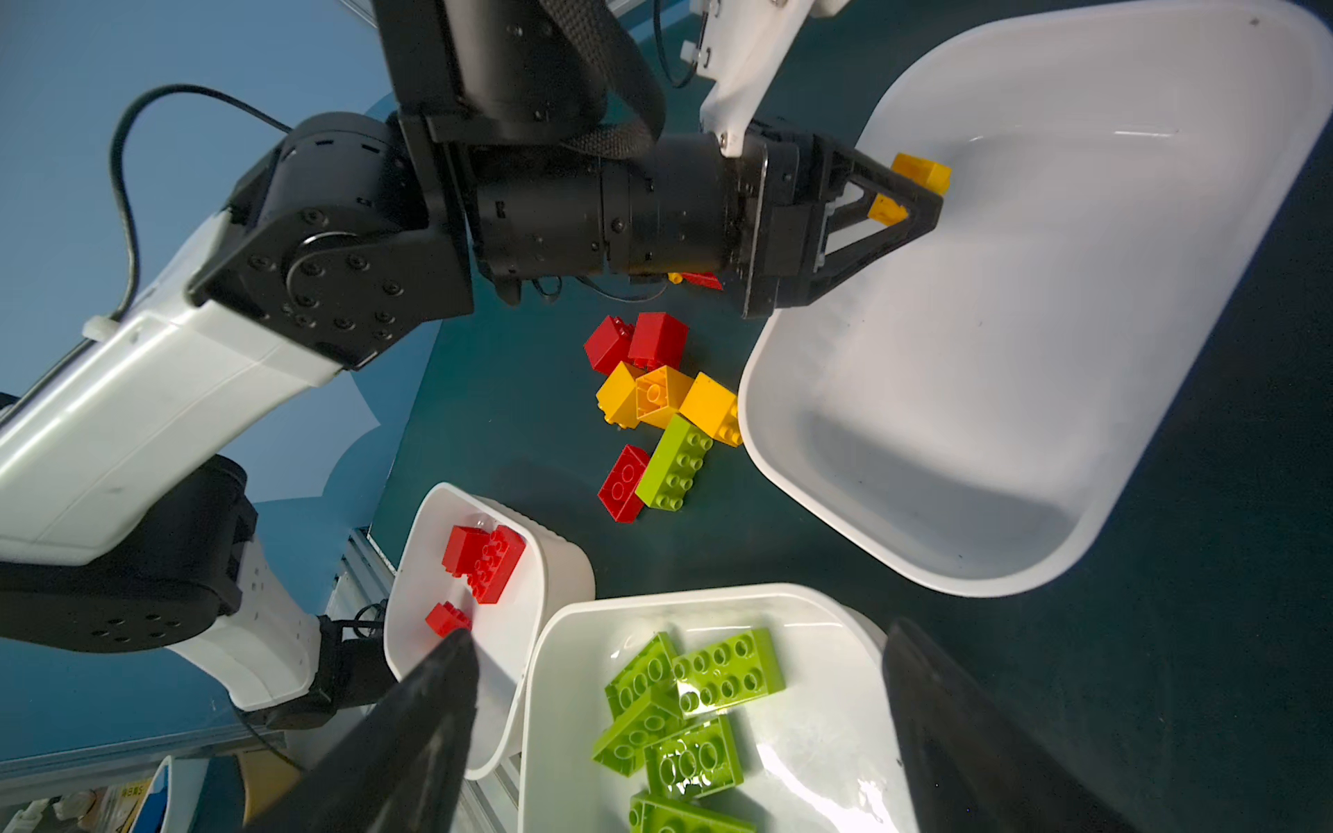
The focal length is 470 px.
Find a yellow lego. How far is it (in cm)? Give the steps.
Location: (618, 389)
Edges: (616, 424), (621, 362)
Size in the image = sqrt((621 - 616)^2 + (424 - 362)^2) = 62 px
True size: about 4.9 cm
Depth = focal length * true size / size in the image = 470 * 4.9 / 62 = 37.1 cm
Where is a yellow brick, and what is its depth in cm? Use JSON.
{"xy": [664, 386], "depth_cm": 35.7}
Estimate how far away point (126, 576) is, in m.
0.260
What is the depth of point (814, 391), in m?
0.299
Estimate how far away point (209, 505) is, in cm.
29.8
